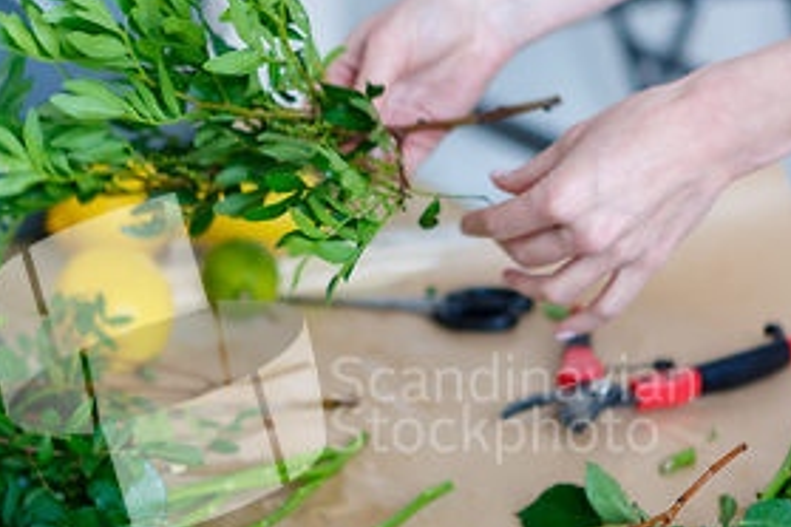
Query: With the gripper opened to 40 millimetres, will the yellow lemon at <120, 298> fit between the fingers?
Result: No.
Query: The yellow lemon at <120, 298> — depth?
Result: Roughly 792 millimetres.
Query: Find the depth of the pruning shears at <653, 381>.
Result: About 907 millimetres from the camera.
